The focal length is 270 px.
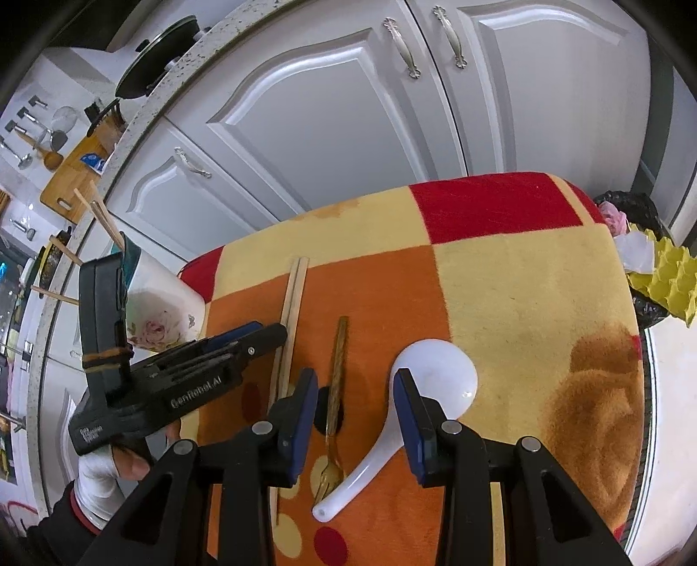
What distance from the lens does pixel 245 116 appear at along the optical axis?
1.149ft

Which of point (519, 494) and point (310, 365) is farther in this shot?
point (310, 365)

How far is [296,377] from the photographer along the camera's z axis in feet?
0.66

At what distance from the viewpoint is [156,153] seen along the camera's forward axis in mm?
388

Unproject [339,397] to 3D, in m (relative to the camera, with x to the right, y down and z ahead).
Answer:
(-0.008, 0.062, 0.180)

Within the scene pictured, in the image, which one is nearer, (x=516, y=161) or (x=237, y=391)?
(x=237, y=391)

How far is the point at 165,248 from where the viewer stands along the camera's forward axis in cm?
74.3

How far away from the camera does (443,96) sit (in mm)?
300

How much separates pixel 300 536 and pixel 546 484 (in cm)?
18.1

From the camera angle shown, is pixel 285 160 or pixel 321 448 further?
pixel 285 160

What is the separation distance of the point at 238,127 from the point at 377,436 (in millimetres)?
509

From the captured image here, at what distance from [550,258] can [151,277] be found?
14.33 inches

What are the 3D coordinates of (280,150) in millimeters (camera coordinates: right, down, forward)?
(-133, -296, 428)

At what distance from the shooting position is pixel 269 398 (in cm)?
20.7

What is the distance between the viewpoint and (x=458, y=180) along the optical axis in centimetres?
20.2

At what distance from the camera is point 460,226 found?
0.19m

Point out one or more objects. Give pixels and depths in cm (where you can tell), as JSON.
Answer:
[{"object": "gold fork", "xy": [338, 370], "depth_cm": 18.7}, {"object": "white soup spoon", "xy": [440, 375], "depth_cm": 14.9}, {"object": "chopsticks", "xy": [290, 314], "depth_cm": 22.6}, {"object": "flowered white cup", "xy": [161, 314], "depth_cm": 24.3}, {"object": "yellow egg tray", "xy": [667, 279]}]

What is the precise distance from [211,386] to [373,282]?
135mm
